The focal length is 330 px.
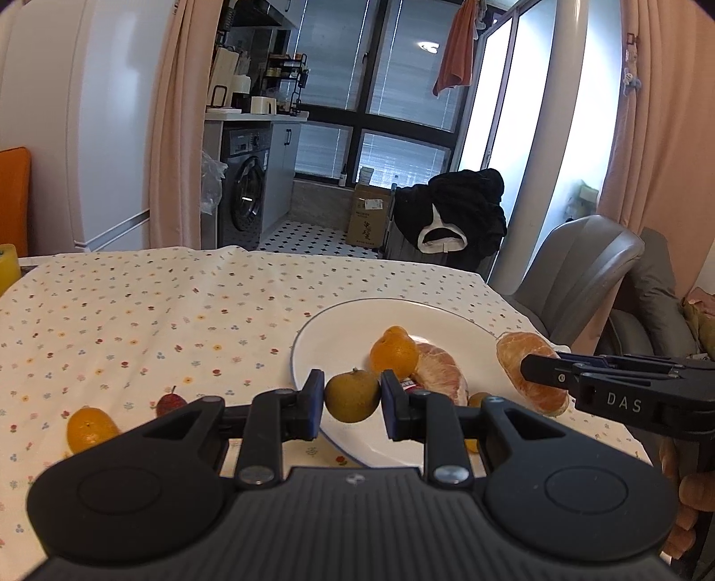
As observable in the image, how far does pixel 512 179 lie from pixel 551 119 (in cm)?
35.6

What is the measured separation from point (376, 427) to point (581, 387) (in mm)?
147

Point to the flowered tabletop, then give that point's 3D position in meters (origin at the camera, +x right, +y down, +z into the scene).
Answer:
(157, 313), at (-0.203, 0.015, 0.300)

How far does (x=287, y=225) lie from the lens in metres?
2.63

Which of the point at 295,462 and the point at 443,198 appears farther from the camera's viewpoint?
the point at 443,198

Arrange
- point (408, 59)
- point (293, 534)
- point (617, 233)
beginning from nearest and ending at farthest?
point (293, 534)
point (617, 233)
point (408, 59)

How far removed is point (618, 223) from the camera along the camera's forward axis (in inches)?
34.61

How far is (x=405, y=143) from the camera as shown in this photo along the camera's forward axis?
251.6 centimetres

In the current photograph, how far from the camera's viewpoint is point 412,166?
260.8 cm

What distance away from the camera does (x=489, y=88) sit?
177.2 centimetres

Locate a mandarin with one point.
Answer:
[394,352]

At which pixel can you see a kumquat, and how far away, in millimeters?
(90, 427), 145 millimeters

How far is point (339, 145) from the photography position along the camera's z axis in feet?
8.47

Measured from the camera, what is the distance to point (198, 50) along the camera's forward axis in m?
0.81

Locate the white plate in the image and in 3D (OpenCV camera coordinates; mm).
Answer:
[340, 326], at (-13, 25, 295)

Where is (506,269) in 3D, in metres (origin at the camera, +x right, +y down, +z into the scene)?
(0.618, -0.121, 1.252)

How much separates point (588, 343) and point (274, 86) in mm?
2795

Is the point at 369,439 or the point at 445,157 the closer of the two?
the point at 369,439

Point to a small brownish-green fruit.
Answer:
[352, 394]

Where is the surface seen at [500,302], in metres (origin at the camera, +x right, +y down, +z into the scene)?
(0.223, 0.005, 0.475)

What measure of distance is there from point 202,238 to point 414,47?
2.20 meters

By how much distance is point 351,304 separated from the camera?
313 mm

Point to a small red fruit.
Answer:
(171,403)
